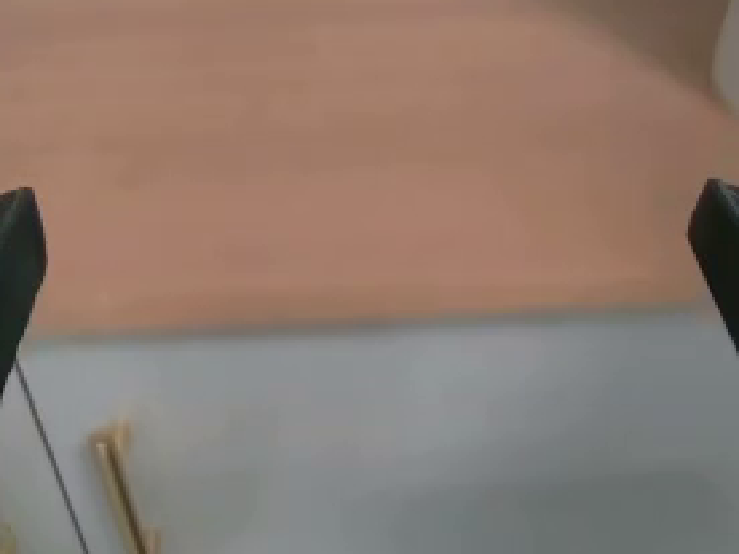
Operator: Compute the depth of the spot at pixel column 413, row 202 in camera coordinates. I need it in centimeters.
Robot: 39.0 cm.
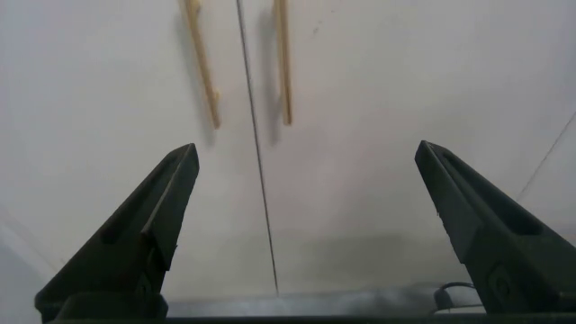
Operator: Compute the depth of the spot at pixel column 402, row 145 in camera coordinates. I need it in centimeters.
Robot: 35.5 cm.
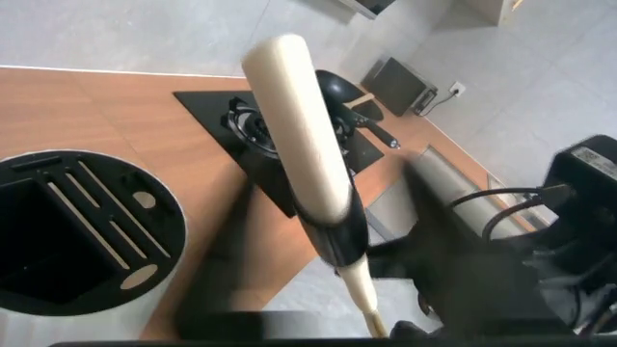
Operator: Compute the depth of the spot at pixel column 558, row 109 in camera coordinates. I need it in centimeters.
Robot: 128.5 cm.
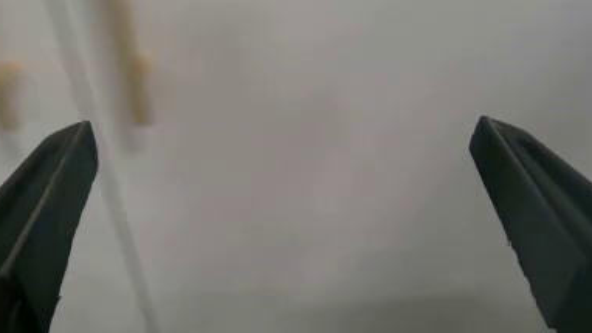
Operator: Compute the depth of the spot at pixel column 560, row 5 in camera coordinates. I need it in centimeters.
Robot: 28.9 cm.
